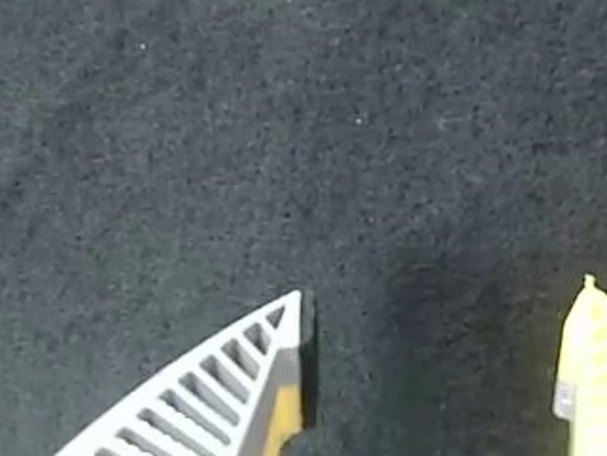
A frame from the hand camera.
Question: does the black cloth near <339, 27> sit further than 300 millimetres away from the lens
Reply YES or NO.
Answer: NO

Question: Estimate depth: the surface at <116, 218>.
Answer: 156 millimetres

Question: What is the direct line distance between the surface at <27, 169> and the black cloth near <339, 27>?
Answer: 64 millimetres

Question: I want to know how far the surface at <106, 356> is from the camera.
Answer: 157 millimetres

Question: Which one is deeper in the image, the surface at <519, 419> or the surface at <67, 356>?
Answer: the surface at <67, 356>

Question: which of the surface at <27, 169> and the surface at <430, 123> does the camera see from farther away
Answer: the surface at <27, 169>

